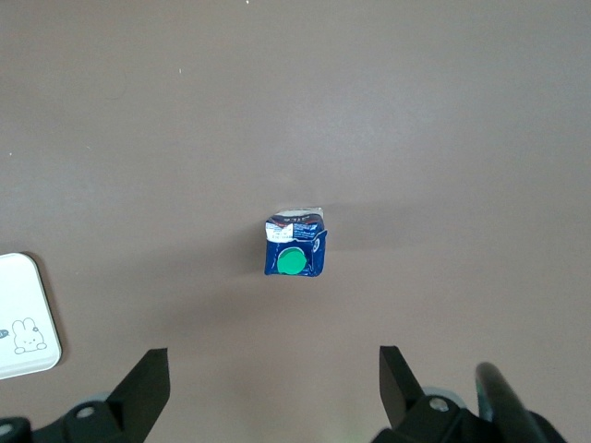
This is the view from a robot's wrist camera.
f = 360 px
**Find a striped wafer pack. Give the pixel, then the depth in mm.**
I don't see any striped wafer pack in this image.

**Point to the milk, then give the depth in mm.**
(x=293, y=246), 424 mm

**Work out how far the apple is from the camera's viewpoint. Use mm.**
I don't see an apple.

